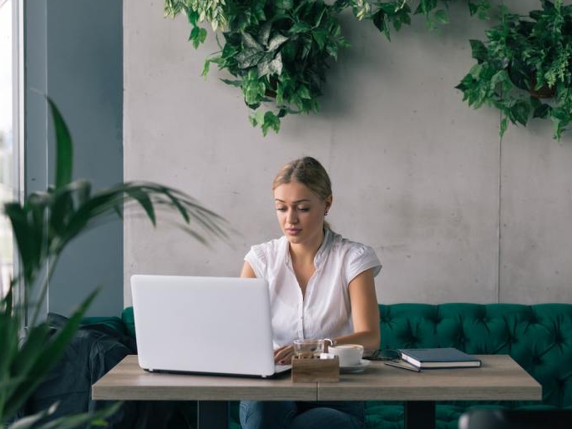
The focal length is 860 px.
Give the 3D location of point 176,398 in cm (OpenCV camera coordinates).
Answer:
(-25, 43, 202)

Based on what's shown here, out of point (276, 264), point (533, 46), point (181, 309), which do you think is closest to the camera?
point (181, 309)

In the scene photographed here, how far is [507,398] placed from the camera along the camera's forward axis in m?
1.98

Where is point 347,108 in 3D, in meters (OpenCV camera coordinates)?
(0.25, -0.42, 3.47)

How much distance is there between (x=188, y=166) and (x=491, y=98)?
1.22 metres

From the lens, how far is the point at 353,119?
3470 millimetres

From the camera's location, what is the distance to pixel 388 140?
3465 mm

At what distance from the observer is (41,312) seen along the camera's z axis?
139 inches

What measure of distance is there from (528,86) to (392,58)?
1.81 ft

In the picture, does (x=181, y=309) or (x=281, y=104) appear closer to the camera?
(x=181, y=309)

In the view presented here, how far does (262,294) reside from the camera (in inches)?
78.7

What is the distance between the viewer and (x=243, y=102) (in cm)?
349

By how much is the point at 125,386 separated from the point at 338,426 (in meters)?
0.74

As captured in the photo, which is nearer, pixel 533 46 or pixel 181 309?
pixel 181 309

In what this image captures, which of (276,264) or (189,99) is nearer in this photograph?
(276,264)

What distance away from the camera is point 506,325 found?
320 cm

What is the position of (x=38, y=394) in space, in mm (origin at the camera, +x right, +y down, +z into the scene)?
(-801, 585, 2845)

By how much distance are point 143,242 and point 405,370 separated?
1.59 m

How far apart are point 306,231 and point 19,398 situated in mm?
1383

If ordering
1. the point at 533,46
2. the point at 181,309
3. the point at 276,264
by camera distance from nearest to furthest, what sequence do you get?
the point at 181,309, the point at 276,264, the point at 533,46

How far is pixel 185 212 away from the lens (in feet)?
4.43

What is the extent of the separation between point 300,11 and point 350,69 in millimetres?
316

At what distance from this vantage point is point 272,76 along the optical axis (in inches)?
131
